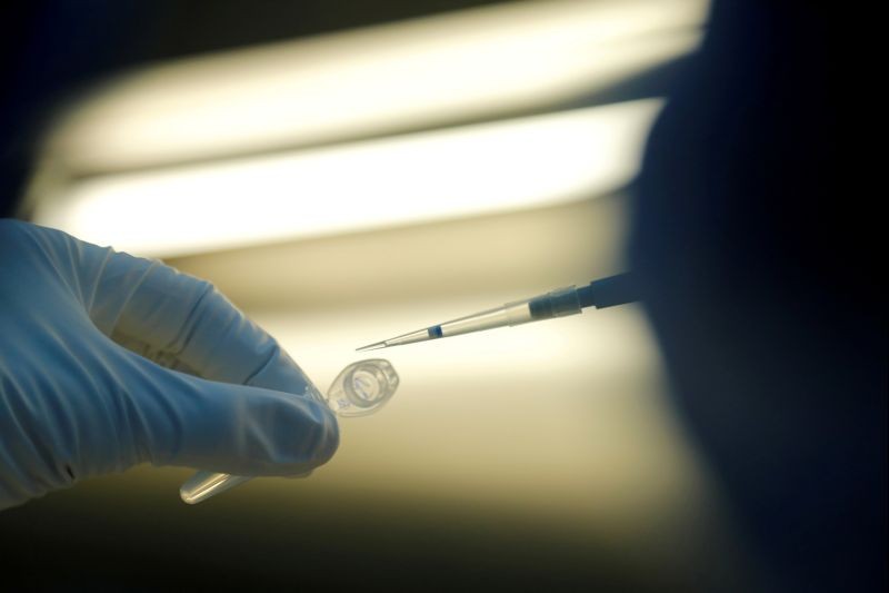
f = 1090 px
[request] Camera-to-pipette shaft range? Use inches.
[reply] 9.9in
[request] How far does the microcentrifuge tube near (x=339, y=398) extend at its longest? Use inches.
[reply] 2.1in
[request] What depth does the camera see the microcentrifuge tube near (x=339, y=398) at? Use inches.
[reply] 9.5in
